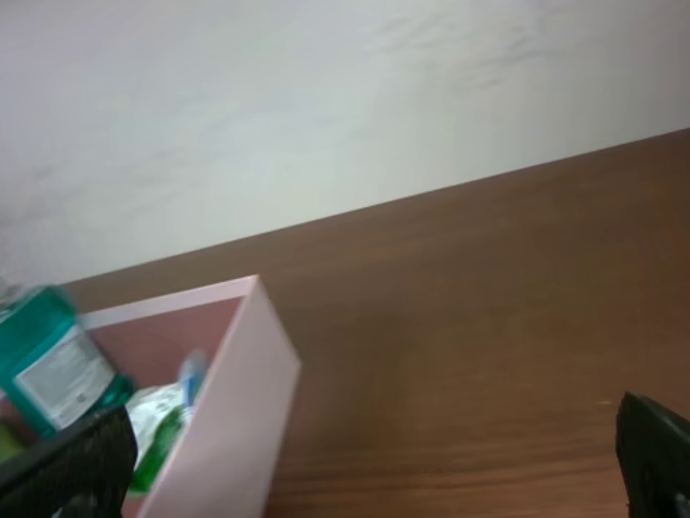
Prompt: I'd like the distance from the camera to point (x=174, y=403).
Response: 14.2 inches

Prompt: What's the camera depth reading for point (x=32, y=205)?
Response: 27.1 inches

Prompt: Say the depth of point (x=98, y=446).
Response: 3.1 inches

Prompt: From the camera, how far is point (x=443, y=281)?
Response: 17.0 inches

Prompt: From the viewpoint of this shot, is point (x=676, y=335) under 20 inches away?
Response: yes

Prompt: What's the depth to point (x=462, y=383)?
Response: 12.7 inches

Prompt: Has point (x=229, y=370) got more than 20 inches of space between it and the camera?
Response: no

